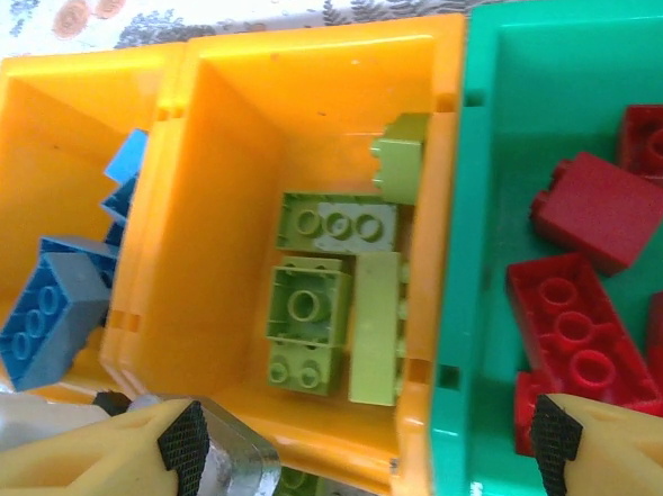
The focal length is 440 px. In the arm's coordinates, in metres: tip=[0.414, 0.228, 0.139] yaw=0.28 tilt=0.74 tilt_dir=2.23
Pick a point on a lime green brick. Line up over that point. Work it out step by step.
Lime green brick: at (399, 149)
Where the gripper would land: (413, 399)
Error right in the picture ~ -0.009 m
Error up in the picture ~ 0.099 m
Picture right, in the arm's axes = (cos(yaw), sin(yaw)) = (cos(0.28), sin(0.28)) = (0.961, 0.276)
Picture up, in the arm's axes = (-sin(yaw), cos(yaw)) = (-0.276, 0.961)
Move = error right * picture right + error up * picture up = -0.009 * (0.961, 0.276) + 0.099 * (-0.276, 0.961) = (-0.036, 0.093) m
New position = tip + move = (0.414, 0.228) + (-0.036, 0.093) = (0.378, 0.321) m
Length of the move = sqrt((-0.036)**2 + 0.093**2) = 0.100 m
Lined up to begin with (within 0.02 m)? 0.100 >= 0.02, so no
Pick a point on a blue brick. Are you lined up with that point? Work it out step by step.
Blue brick: at (63, 301)
Where the gripper would land: (413, 399)
Error right in the picture ~ -0.155 m
Error up in the picture ~ 0.039 m
Picture right, in the arm's axes = (cos(yaw), sin(yaw)) = (cos(0.28), sin(0.28)) = (0.961, 0.276)
Picture up, in the arm's axes = (-sin(yaw), cos(yaw)) = (-0.276, 0.961)
Move = error right * picture right + error up * picture up = -0.155 * (0.961, 0.276) + 0.039 * (-0.276, 0.961) = (-0.160, -0.005) m
New position = tip + move = (0.414, 0.228) + (-0.160, -0.005) = (0.254, 0.223) m
Length of the move = sqrt((-0.160)**2 + (-0.005)**2) = 0.160 m
Lined up (within 0.02 m)? 0.160 >= 0.02, so no
